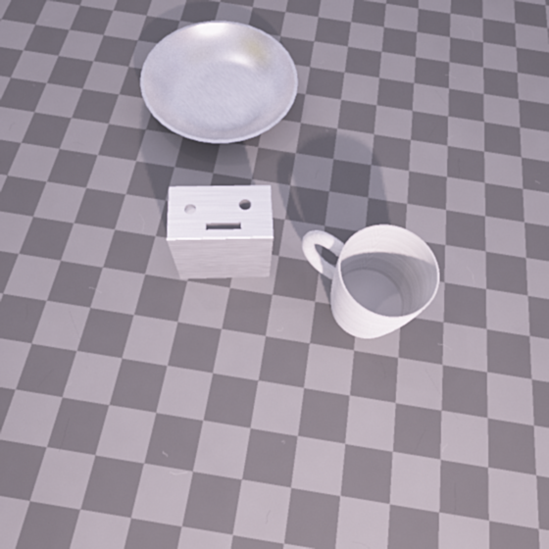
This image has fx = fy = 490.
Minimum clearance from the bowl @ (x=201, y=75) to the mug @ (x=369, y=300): 0.117 m
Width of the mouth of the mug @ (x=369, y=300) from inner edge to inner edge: 0.070 m
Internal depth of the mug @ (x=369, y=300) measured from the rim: 0.070 m
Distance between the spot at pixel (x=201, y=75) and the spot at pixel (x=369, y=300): 0.286 m
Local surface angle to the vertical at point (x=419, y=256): 2°
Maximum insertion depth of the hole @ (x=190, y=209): 0.005 m
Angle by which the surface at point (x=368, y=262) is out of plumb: 7°
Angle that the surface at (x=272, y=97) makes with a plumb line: 60°
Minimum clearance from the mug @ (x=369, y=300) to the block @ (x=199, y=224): 0.025 m
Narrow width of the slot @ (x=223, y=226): 0.006 m
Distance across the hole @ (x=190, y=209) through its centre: 0.009 m
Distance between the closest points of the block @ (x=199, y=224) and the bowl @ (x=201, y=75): 0.076 m
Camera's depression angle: 68°
